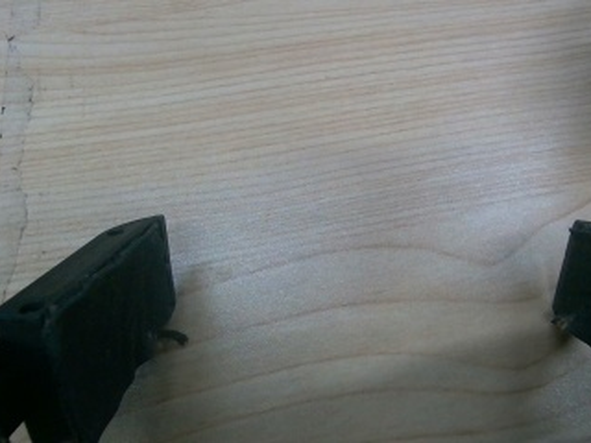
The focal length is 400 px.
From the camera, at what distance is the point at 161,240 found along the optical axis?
8.4cm

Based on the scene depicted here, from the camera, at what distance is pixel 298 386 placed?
90 mm

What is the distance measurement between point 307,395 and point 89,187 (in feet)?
0.27

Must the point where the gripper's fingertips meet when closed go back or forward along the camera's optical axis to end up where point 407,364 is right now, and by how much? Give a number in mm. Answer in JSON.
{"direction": "back", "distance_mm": 23}

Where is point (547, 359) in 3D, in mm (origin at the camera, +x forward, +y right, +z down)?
(88, 58, 32)

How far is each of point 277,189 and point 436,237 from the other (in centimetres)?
4.5

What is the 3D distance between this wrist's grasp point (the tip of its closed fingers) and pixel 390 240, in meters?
0.01

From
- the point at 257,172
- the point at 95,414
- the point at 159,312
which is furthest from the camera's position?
the point at 257,172

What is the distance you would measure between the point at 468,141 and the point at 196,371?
0.10 metres

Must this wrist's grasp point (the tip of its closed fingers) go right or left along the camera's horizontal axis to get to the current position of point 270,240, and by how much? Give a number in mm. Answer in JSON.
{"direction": "left", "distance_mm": 25}

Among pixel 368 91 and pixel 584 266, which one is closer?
pixel 584 266

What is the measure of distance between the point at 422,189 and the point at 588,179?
0.05m

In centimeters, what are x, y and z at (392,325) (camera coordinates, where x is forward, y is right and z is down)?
(9.4, 2.3, 2.5)

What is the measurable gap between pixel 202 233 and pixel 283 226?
0.85 inches

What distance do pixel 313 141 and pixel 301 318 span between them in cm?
5.2

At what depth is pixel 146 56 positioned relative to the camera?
0.448 feet

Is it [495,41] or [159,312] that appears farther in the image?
[495,41]

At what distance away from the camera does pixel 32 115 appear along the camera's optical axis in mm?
129

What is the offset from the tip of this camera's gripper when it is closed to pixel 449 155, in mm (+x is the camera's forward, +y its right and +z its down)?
(1, 26, -27)

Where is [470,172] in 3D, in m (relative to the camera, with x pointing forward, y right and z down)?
(0.111, 0.050, -0.014)

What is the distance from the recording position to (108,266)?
2.70 inches

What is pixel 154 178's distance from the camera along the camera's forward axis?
0.382 feet

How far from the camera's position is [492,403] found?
8.4 centimetres

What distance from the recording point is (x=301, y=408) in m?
0.09

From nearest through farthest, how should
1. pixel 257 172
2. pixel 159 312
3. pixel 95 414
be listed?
pixel 95 414
pixel 159 312
pixel 257 172

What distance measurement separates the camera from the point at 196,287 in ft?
0.34
